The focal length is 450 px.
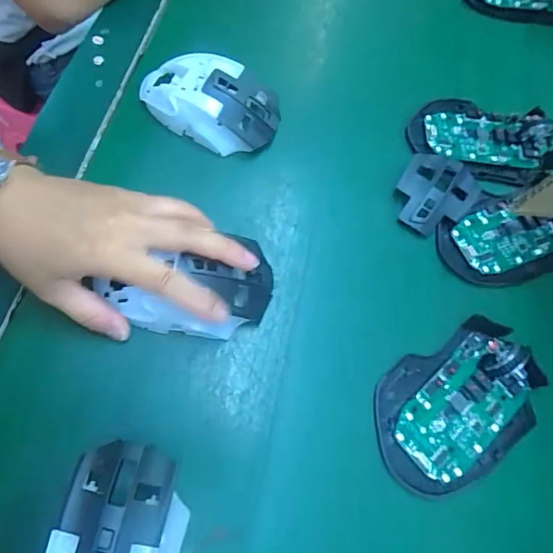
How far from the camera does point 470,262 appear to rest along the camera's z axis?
1.125 ft

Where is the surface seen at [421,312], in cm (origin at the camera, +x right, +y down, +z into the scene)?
(9.9, 2.2, 33.4)

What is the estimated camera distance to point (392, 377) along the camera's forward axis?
31.3 centimetres

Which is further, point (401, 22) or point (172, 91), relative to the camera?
point (401, 22)

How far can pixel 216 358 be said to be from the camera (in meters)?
0.299

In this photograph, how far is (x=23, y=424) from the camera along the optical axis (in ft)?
0.944

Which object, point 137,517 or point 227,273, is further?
point 227,273

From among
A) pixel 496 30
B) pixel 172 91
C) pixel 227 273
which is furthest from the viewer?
pixel 496 30

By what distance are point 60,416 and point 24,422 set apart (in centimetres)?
2.3

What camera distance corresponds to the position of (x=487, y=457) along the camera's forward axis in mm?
306

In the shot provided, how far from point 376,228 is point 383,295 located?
0.167 feet

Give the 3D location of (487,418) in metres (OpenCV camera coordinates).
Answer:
(0.127, 0.083, 0.310)

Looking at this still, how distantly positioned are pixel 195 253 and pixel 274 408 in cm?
11.0

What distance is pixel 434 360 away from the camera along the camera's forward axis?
32.1 centimetres

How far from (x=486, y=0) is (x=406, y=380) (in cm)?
37.2

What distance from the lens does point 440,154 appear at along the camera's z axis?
0.362 meters

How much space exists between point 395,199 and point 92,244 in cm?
22.8

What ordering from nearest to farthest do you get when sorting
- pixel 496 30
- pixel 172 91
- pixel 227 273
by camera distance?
pixel 227 273 → pixel 172 91 → pixel 496 30

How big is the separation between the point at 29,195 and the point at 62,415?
14.6 centimetres

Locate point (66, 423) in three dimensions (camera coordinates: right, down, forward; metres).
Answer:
(-0.137, 0.094, 0.294)

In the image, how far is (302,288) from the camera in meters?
0.326

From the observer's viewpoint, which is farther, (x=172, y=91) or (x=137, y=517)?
(x=172, y=91)

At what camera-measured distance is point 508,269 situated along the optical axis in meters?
0.347
